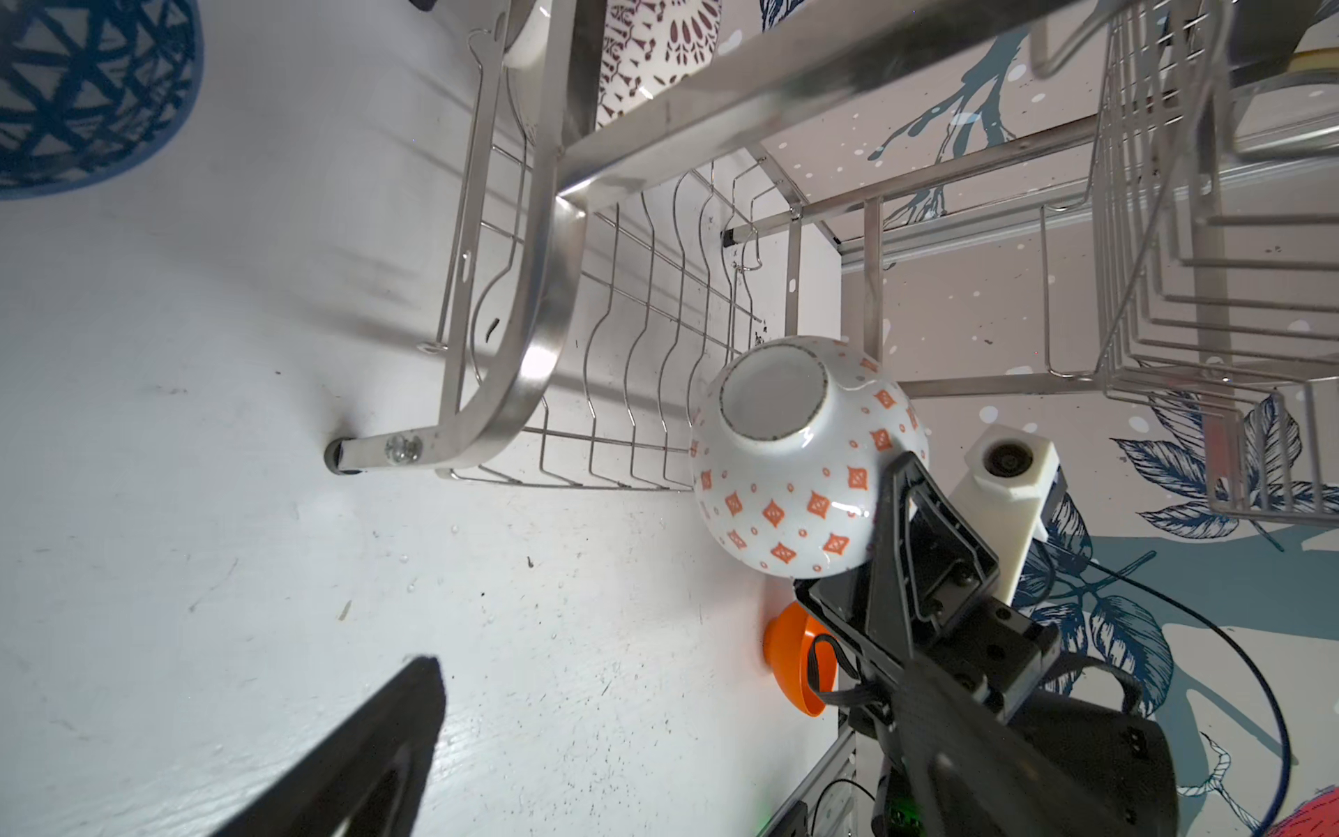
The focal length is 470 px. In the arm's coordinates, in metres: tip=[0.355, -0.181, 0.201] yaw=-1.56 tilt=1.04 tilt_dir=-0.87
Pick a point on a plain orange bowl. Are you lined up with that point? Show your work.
Plain orange bowl: pixel (788, 637)
Going straight down, the gripper lands at: (322, 565)
Error right in the picture ≈ 0.404 m
Error up in the picture ≈ -0.125 m
Picture right, in the arm's axes = (cos(yaw), sin(yaw)) = (cos(-1.56), sin(-1.56)) = (0.011, -1.000)
Picture up, in the arm's axes = (-sin(yaw), cos(yaw)) = (1.000, 0.011)
Move = error right × picture right + error up × picture up = 0.404 × (0.011, -1.000) + (-0.125) × (1.000, 0.011) = (-0.121, -0.405) m
Goal = tip + move = (0.355, -0.181) + (-0.121, -0.405) = (0.234, -0.586) m
Distance to move = √((-0.121)² + (-0.405)²) = 0.423 m
Lined up (within 0.02 m)? 0.423 ≥ 0.02, so no
